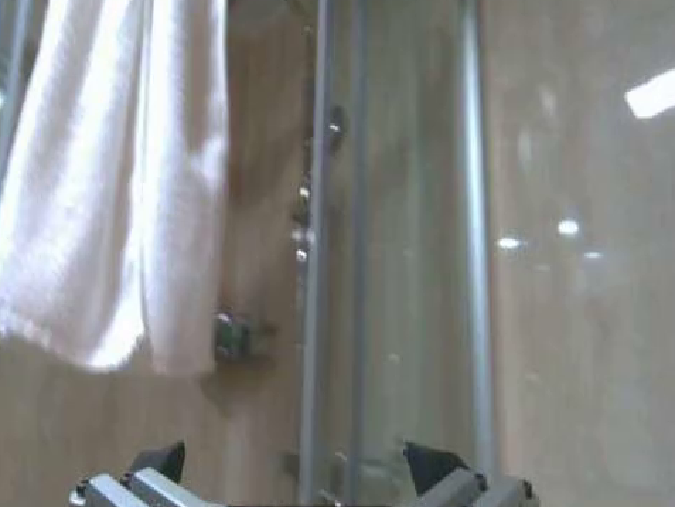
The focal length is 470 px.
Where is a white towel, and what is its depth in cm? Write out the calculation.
Pixel: (102, 274)
Edge pixels: (12, 152), (225, 168)
Apparent span = sqrt((225 - 12)**2 + (168 - 152)**2) = 214 px
Physical span ~ 21.8 cm
Distance from the camera = focal length * physical span / apparent span = 470 * 21.8 / 214 = 47.9 cm
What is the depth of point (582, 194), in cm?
79.0
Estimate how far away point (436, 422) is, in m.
0.95
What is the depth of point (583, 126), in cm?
80.4
